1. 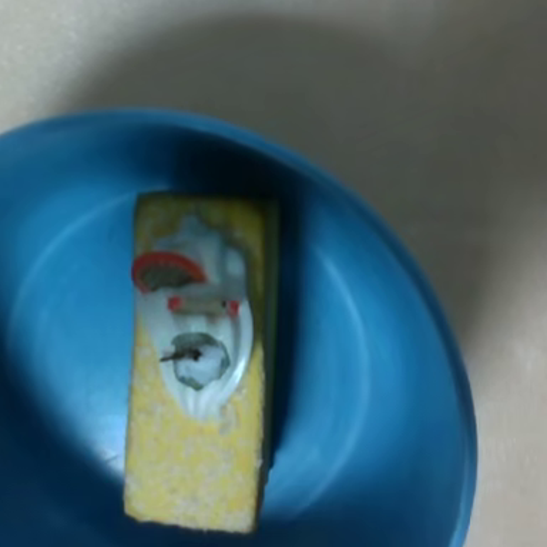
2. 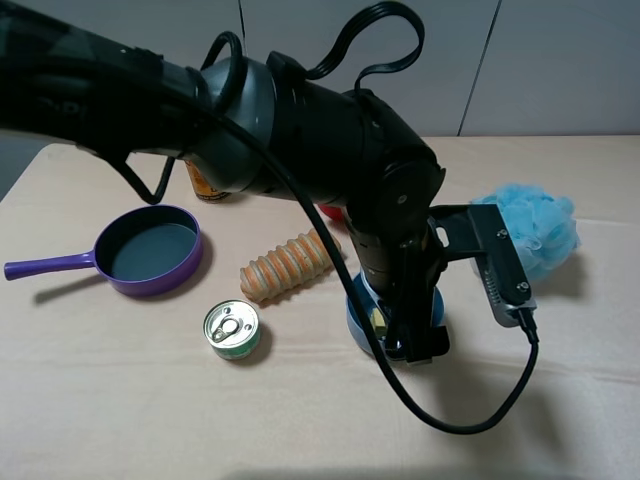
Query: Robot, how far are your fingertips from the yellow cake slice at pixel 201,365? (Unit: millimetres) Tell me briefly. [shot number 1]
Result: 36 mm in a straight line.
